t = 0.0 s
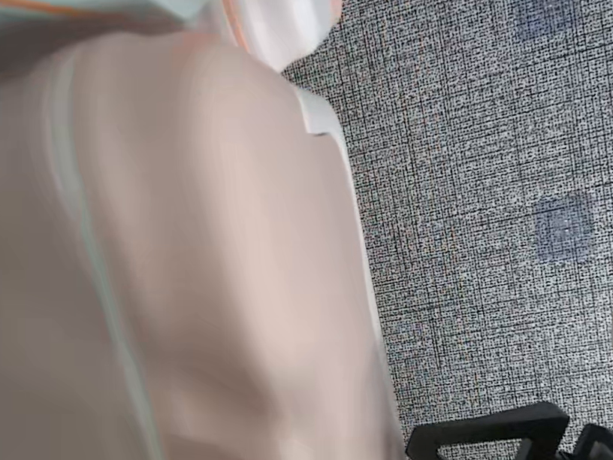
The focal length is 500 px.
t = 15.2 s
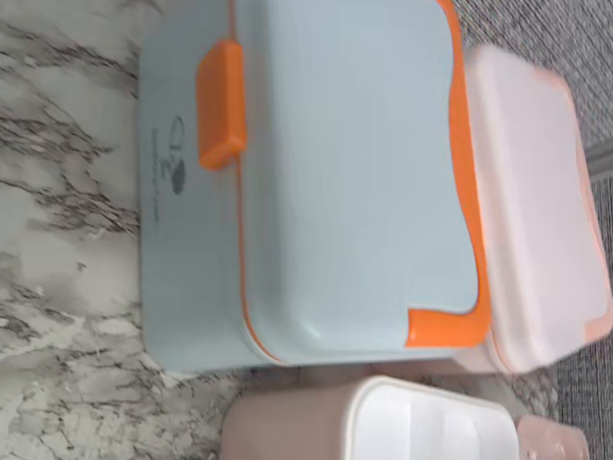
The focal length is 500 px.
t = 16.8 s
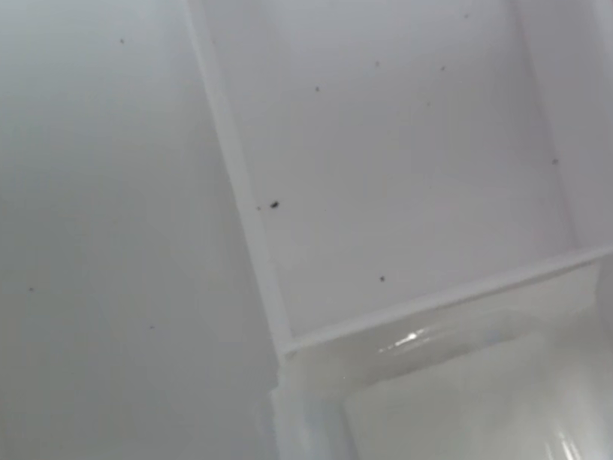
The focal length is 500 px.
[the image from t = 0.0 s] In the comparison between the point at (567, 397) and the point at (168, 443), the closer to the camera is the point at (168, 443).
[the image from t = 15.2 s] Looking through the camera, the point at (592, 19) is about 58.9 centimeters away.
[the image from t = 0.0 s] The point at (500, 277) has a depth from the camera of 59.7 centimeters.
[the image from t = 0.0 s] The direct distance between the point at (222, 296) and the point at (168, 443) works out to 2.9 centimeters.
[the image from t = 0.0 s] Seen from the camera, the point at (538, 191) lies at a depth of 58.3 centimeters.
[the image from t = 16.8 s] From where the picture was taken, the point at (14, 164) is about 12.1 centimeters away.
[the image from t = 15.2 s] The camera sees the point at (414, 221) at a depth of 25.1 centimeters.
